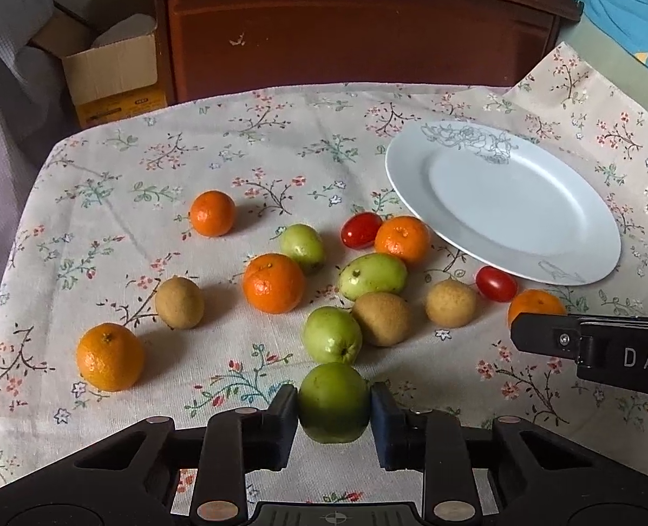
> Verify: the spot at x=629, y=313 has smaller depth from the camera than the spot at x=498, y=159. True or false?
True.
> From the camera's point of view, is the spot at x=290, y=182 more than 50cm away? True or false?
False.
> is the spot at x=550, y=322 nearer to camera compared to the spot at x=531, y=120
True or false?
True.
> What's the z-distance of the spot at x=15, y=467 from the camera, in cm?
13.6cm.
> What's the depth of the spot at x=280, y=488 in this frame, in cm?
15.3cm.
> How far do you reckon the spot at x=280, y=488 is from the spot at x=15, y=467, in cm?
13.5cm.
